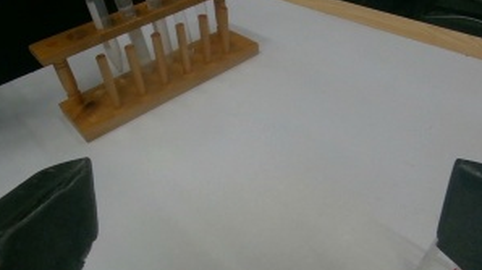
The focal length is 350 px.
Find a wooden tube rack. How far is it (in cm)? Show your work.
Position in the image: (99, 109)
Edges: (65, 90), (227, 9)
Apparent span = sqrt((227 - 65)^2 + (90 - 9)^2) = 181 px
Physical span: about 20.7 cm
Distance = focal length * physical span / apparent span = 350 * 20.7 / 181 = 40.0 cm
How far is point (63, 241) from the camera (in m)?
0.071
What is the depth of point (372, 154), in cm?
31.3
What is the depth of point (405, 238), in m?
0.252
